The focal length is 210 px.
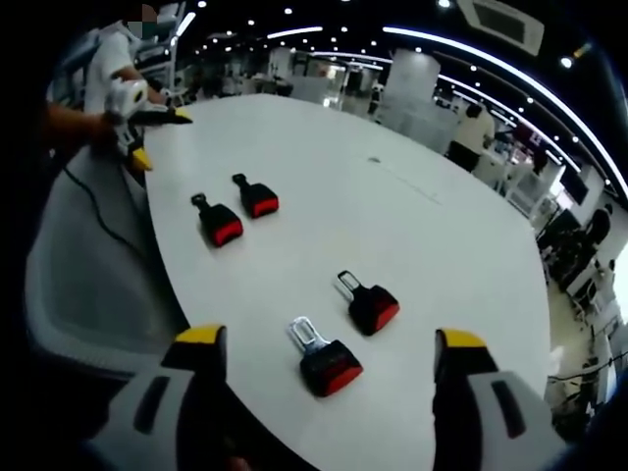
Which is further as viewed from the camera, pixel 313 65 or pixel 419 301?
pixel 313 65

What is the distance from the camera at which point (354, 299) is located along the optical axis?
0.241m

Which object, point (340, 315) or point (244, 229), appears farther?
point (244, 229)

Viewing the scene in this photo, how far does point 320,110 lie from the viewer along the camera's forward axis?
1.162 meters

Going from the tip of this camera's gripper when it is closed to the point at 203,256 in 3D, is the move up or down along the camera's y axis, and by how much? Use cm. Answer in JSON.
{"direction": "up", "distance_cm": 3.8}

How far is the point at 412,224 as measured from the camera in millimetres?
406

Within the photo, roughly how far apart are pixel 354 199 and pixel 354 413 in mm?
381

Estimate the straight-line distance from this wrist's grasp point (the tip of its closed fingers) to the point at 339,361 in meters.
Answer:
0.077

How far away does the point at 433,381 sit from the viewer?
0.187m

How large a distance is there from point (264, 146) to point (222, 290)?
0.487 metres

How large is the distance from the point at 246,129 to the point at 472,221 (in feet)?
2.782

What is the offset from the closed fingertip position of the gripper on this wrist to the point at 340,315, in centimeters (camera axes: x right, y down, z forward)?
(1.9, 3.1, 11.7)

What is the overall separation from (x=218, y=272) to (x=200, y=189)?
22.3cm

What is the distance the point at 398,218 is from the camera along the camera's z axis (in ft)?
1.351

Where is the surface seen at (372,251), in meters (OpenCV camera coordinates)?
(0.082, 0.019, 0.328)

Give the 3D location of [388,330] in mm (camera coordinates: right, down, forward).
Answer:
(84, 114, 236)

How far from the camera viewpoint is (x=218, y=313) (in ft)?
0.700

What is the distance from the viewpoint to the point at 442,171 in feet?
2.403

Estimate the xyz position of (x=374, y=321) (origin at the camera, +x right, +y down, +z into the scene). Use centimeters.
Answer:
(6.0, 9.2, 21.7)

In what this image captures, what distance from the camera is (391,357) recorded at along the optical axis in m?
0.209

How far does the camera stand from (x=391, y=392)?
0.178 m

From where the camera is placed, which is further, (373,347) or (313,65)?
(313,65)

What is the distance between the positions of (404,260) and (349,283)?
114mm

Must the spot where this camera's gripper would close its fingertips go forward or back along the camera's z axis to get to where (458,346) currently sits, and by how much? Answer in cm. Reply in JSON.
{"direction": "back", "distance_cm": 4.8}

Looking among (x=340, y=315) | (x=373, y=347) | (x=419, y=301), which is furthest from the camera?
(x=419, y=301)

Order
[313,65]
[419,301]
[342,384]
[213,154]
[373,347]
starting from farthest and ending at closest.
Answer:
1. [313,65]
2. [213,154]
3. [419,301]
4. [373,347]
5. [342,384]

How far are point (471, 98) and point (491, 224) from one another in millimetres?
4564
